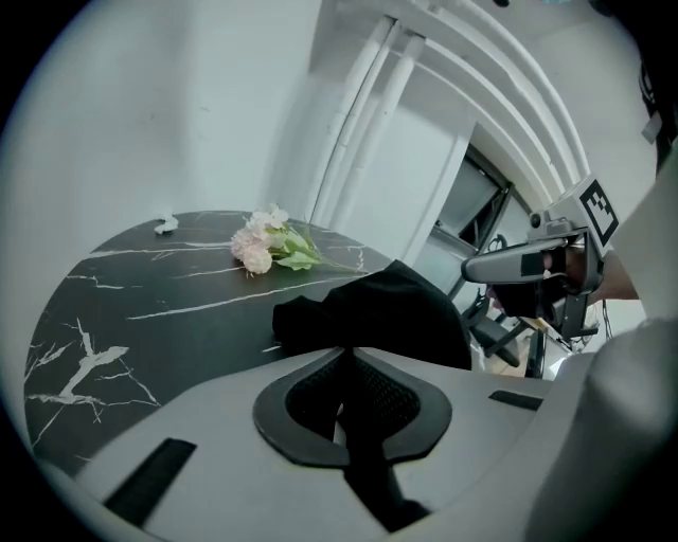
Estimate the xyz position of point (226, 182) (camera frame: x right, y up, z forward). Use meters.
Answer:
(-0.487, 0.370, 0.538)

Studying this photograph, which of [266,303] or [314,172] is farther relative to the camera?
[314,172]

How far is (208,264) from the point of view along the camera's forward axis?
0.695 ft

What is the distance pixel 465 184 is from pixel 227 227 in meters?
1.870

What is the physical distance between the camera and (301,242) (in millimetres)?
287

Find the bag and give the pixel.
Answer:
(392, 312)

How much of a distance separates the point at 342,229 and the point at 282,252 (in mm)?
609

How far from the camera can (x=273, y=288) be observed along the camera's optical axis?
0.748ft

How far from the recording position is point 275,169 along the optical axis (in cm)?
80.9

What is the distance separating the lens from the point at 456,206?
1444 mm

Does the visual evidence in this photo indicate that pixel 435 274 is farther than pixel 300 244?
Yes

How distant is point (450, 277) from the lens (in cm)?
163.7

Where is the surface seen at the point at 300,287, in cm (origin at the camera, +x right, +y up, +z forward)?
(-6.8, -2.8, 25.4)

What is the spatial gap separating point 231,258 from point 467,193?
6.397 ft

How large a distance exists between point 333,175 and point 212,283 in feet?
2.378

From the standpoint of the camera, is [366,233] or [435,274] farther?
[435,274]

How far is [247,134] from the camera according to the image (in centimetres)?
48.5

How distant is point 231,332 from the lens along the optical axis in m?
0.141
